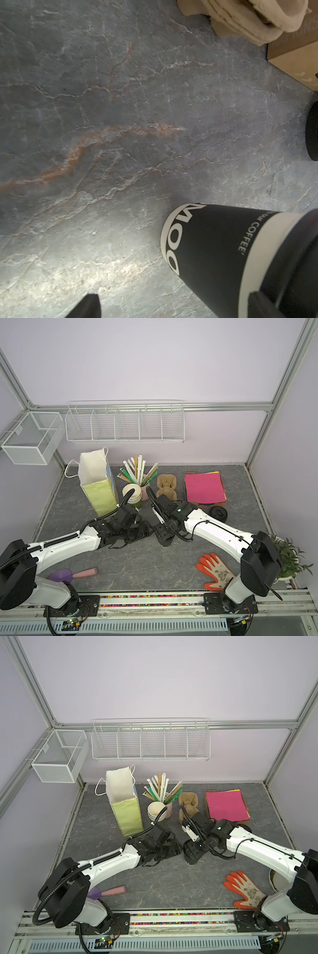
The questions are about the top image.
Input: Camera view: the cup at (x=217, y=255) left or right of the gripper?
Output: The cup at (x=217, y=255) lies to the gripper's right.
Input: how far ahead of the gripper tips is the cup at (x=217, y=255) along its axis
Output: The gripper's remaining advance to be level with the cup at (x=217, y=255) is 1.5 inches.
